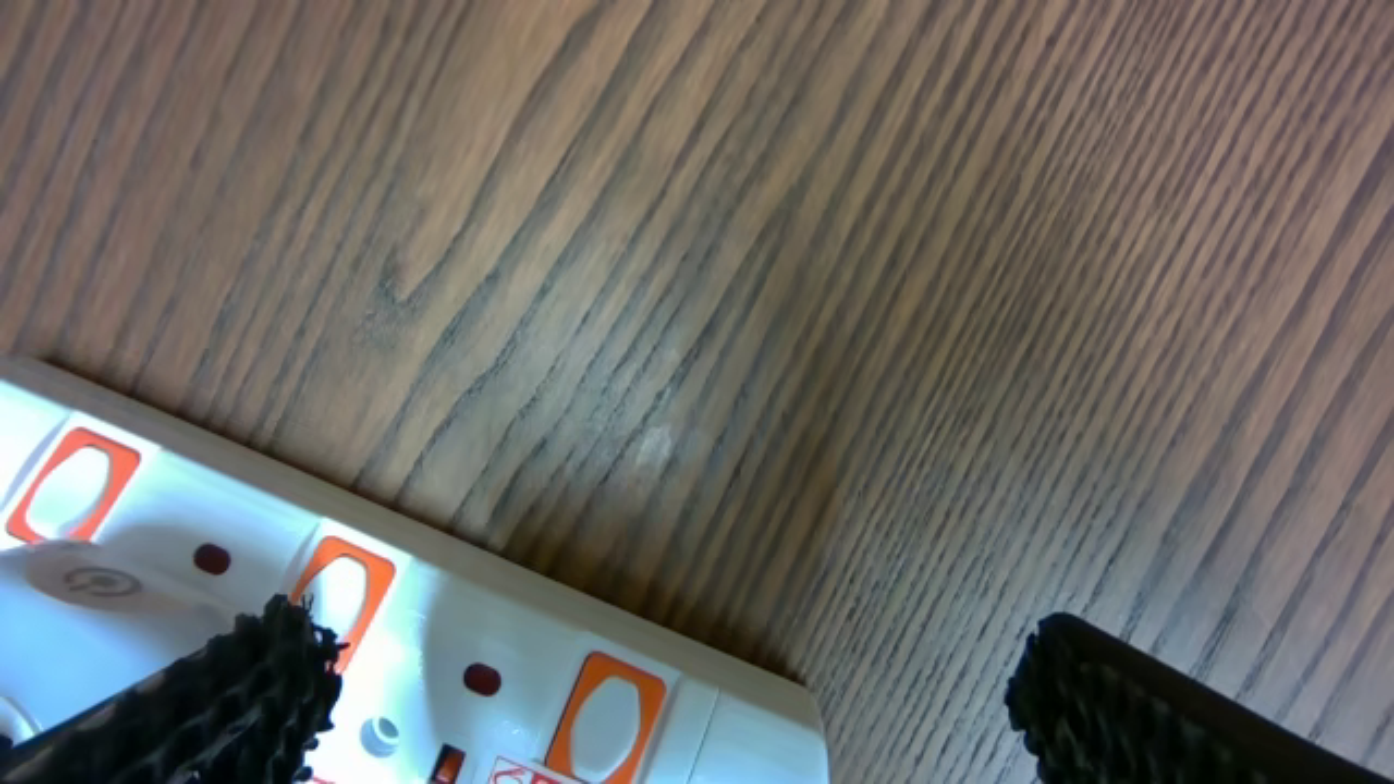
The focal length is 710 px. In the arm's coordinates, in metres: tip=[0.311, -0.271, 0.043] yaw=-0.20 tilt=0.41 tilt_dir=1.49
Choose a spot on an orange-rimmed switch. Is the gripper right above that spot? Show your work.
Orange-rimmed switch: pixel (617, 695)
Where the gripper would land: (703, 551)
Error right in the picture ≈ -0.014 m
Error up in the picture ≈ -0.021 m
Picture right, in the arm's axes = (cos(yaw), sin(yaw)) = (cos(-0.20), sin(-0.20)) = (0.980, -0.199)
Picture up, in the arm's axes = (-sin(yaw), cos(yaw)) = (0.199, 0.980)
Move = error right × picture right + error up × picture up = -0.014 × (0.980, -0.199) + (-0.021) × (0.199, 0.980) = (-0.018, -0.018) m
Target = tip + move = (0.311, -0.271) + (-0.018, -0.018) = (0.293, -0.289) m
Distance to move = √((-0.018)² + (-0.018)²) = 0.025 m
Lined up (within 0.02 m)? 0.025 ≥ 0.02, so no
